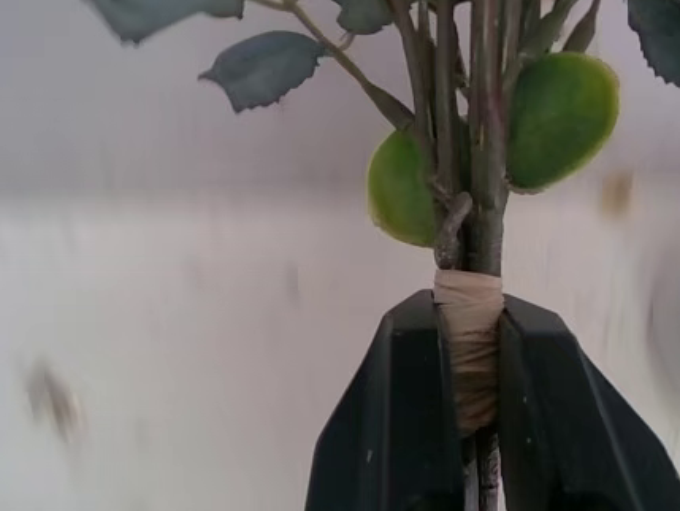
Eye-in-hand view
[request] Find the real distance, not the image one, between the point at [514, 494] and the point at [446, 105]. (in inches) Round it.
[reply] roughly 2 in
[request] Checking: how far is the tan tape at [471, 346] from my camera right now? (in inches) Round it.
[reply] roughly 3 in
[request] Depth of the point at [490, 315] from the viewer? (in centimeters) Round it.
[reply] roughly 9 cm
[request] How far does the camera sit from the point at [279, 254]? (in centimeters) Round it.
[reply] roughly 21 cm
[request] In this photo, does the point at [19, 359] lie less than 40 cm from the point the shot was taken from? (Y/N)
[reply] Y
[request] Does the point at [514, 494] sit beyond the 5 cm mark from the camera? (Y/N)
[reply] Y
